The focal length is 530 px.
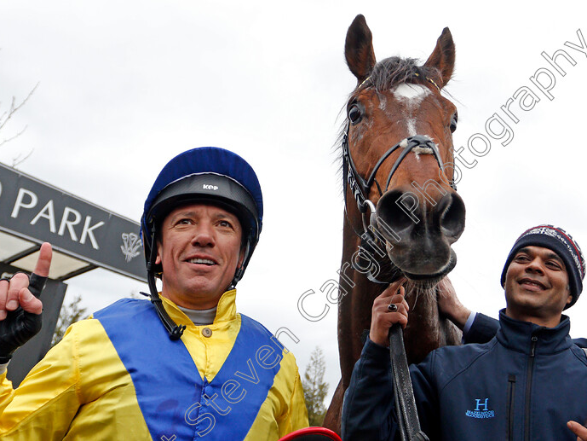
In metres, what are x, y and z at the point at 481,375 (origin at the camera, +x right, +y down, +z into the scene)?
(0.84, 0.69, 2.33)

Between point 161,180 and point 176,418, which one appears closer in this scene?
point 176,418

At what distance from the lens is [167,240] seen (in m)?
2.55

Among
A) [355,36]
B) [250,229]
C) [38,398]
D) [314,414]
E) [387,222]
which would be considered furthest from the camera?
[314,414]

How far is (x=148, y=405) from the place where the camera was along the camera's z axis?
205cm

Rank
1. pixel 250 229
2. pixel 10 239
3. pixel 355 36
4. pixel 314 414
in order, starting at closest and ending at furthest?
pixel 250 229
pixel 355 36
pixel 10 239
pixel 314 414

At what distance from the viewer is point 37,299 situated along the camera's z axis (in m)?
1.86

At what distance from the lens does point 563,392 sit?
216cm

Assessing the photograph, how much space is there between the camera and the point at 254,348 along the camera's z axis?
2474 mm

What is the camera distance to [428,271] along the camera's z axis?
2.24 meters

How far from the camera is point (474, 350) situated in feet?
8.25

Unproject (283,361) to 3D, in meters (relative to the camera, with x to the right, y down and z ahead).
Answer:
(-0.05, 0.68, 2.57)

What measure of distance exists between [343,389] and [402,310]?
1.41 metres

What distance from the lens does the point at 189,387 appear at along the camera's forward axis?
2138 millimetres

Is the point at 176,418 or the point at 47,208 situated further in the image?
the point at 47,208

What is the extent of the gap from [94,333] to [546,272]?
6.80 ft

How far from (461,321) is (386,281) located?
65 cm

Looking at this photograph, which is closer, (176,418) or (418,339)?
(176,418)

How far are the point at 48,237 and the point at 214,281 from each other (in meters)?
6.90

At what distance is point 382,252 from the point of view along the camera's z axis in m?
2.75

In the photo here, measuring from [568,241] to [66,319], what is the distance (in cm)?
2748

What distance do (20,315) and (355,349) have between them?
205 cm

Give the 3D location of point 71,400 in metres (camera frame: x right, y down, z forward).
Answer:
(-0.83, 0.67, 2.02)
